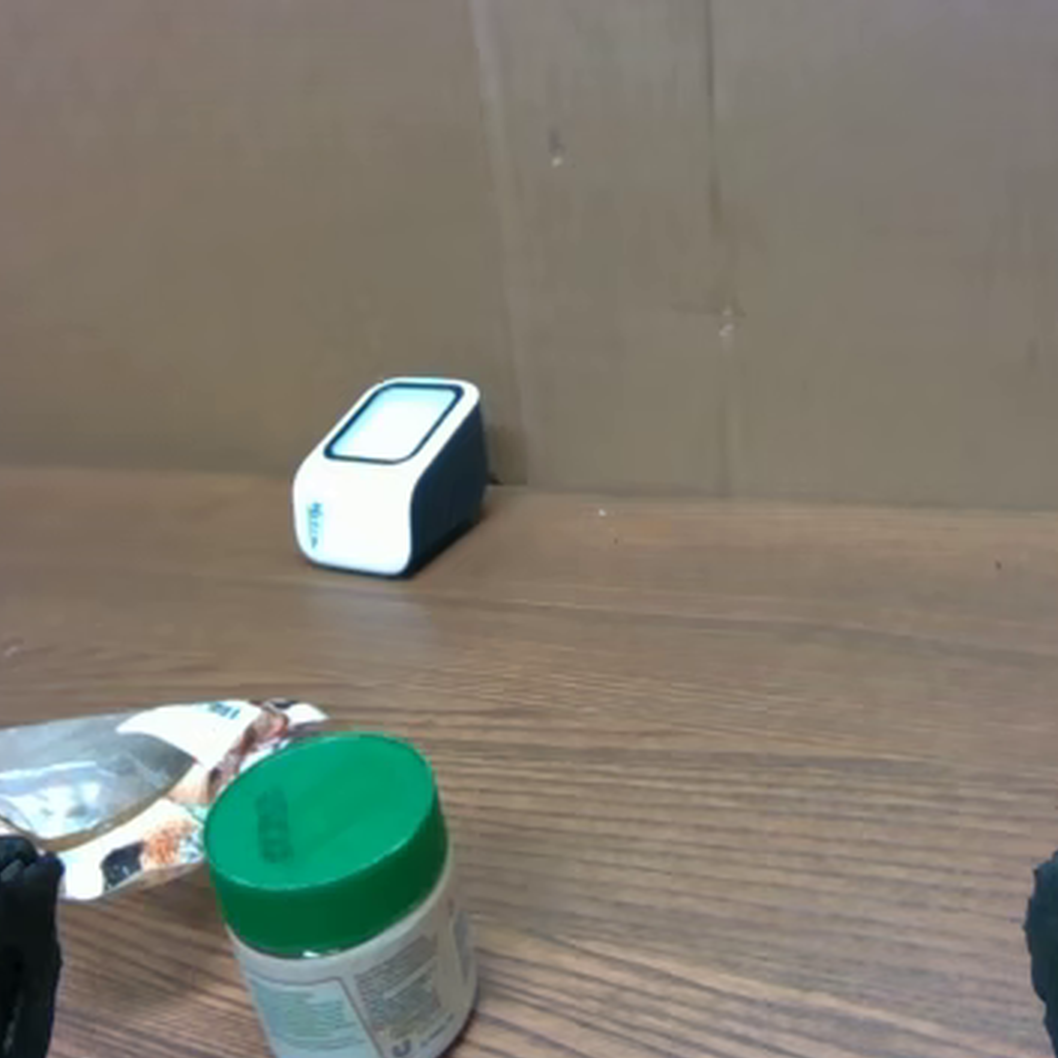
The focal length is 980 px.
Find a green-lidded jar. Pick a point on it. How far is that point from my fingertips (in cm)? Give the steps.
Where the fingertips would meet: at (565, 892), depth ≈ 9.5 cm
Green-lidded jar: at (325, 834), depth ≈ 26.3 cm
Ahead = object depth - fingertip depth = 26.3 - 9.5 = 16.8 cm
Right of the fingertips ≈ -6.5 cm
Down from the fingertips ≈ 4.6 cm
Straight-line distance = √(ahead² + right² + down²) = √(16.8² + (-6.5)² + 4.6²) = 18.6 cm
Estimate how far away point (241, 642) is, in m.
0.542
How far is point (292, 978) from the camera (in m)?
0.259
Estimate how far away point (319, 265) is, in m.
0.706
